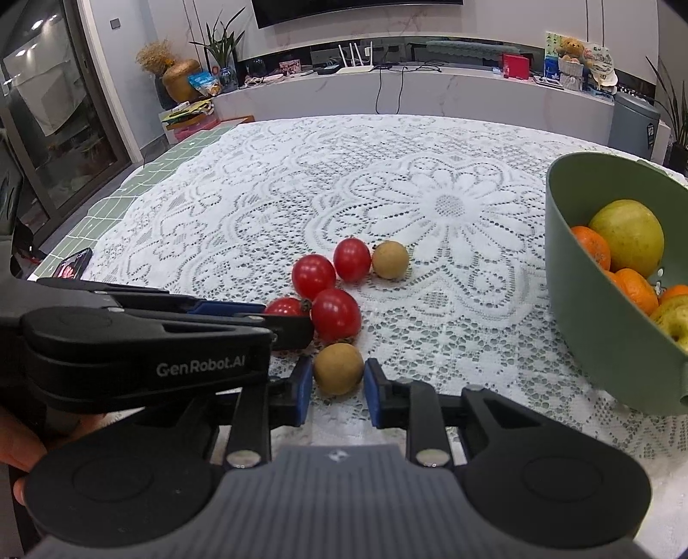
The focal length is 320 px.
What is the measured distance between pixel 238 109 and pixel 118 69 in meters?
1.314

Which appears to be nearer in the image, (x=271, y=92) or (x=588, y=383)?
(x=588, y=383)

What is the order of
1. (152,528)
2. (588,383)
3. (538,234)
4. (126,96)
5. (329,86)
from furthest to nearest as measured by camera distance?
(126,96) > (329,86) > (538,234) > (588,383) > (152,528)

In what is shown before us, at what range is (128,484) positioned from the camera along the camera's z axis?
0.042 meters

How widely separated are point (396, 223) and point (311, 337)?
0.472ft

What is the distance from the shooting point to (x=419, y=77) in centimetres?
131.6

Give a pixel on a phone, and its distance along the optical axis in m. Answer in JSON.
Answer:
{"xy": [71, 269], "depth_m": 0.315}

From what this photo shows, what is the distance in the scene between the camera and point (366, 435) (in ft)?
0.506

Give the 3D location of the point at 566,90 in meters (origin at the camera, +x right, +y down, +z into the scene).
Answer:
(1.103, -0.968, 1.042)

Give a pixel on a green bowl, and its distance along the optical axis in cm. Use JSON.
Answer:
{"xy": [602, 327], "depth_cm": 10.4}

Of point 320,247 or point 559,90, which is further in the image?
point 559,90

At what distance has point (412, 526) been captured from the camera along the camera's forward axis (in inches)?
1.53

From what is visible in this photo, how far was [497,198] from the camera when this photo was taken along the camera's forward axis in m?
0.278

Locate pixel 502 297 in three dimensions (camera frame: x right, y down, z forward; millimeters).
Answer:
(110, 5, 199)

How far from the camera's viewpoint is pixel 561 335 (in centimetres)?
16.9

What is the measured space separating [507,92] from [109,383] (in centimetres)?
172.3

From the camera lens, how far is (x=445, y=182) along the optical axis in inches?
11.96

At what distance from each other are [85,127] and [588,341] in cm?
344.5

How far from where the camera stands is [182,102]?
1.891 meters

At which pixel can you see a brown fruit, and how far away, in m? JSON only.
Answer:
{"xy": [338, 368], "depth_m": 0.149}
